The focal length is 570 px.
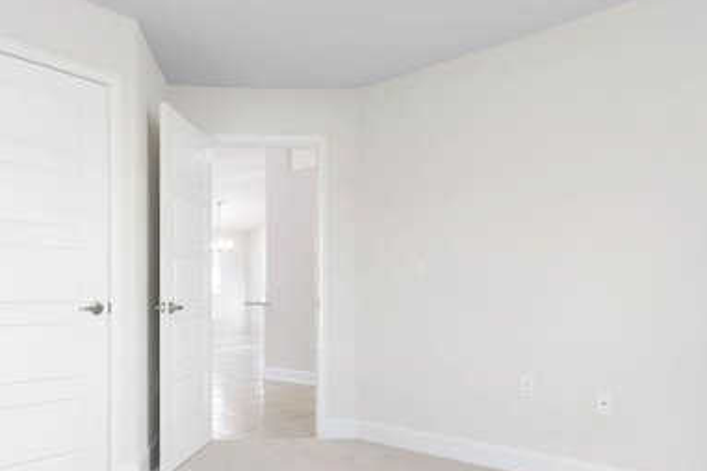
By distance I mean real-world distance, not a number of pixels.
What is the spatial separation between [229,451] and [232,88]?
8.17 feet

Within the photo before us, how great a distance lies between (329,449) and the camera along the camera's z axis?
11.8ft

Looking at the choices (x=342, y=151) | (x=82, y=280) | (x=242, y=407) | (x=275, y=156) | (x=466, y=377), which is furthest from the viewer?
(x=275, y=156)

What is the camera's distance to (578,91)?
126 inches

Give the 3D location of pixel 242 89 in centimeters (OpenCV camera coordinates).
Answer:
(-80, -102, 409)

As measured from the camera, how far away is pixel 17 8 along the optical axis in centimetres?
256

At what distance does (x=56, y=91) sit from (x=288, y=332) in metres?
4.51

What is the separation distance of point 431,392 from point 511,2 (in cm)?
225

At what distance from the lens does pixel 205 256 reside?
369 centimetres

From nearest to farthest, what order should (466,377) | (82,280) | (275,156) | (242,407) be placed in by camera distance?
(82,280) < (466,377) < (242,407) < (275,156)

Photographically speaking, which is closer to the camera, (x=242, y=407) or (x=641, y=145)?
(x=641, y=145)

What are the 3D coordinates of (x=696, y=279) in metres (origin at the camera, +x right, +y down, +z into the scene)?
(1.58, 0.21, 2.76)

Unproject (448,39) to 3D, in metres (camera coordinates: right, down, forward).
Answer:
(0.53, -1.10, 3.43)

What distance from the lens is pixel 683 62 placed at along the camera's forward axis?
289cm

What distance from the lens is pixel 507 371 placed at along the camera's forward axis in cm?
332

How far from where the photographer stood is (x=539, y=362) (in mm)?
3205

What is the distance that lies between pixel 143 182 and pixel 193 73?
101 centimetres

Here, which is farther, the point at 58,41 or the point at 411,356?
the point at 411,356

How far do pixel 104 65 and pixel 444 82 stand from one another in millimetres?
2021

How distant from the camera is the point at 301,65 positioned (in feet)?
12.2

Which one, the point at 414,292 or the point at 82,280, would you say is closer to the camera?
the point at 82,280

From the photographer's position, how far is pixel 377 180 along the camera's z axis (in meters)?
4.03

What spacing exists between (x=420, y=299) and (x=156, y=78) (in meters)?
2.18
